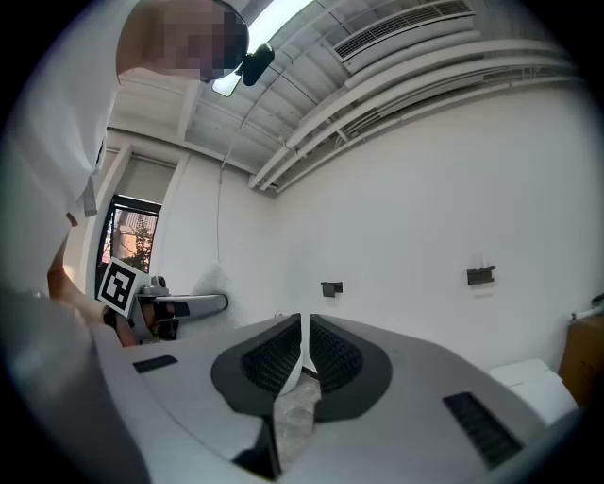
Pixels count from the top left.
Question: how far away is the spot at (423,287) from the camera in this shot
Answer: ~826 mm.

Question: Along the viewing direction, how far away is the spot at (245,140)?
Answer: ~1789 mm.

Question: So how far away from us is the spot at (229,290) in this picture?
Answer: ~213 mm.

